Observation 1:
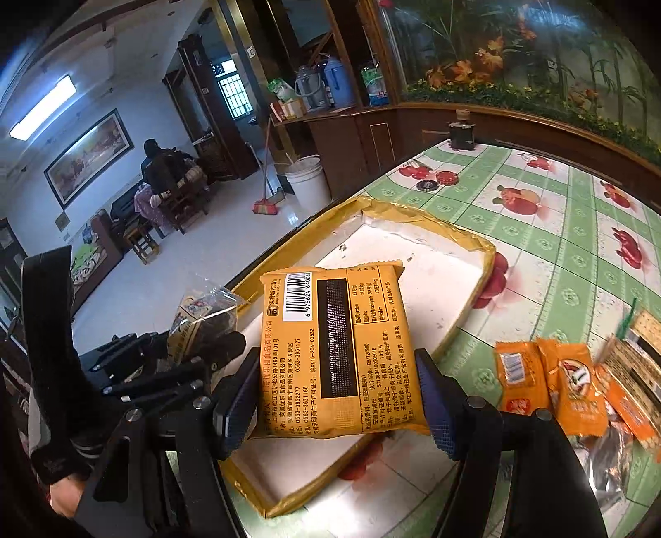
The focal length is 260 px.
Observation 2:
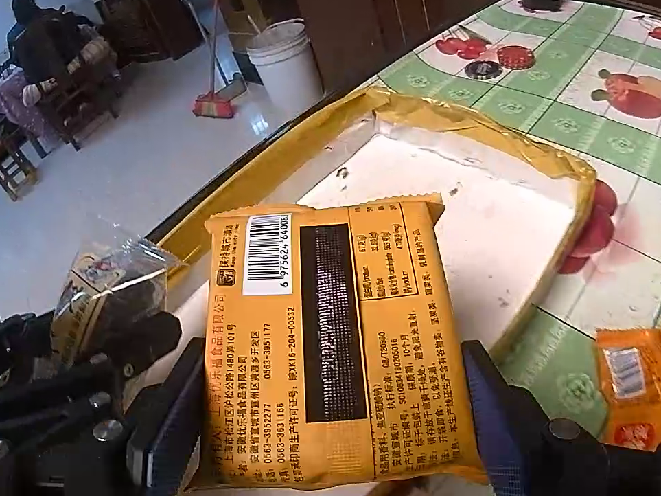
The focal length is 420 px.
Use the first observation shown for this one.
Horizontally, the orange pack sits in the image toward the right.
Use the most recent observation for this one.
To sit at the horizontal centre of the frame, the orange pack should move left.
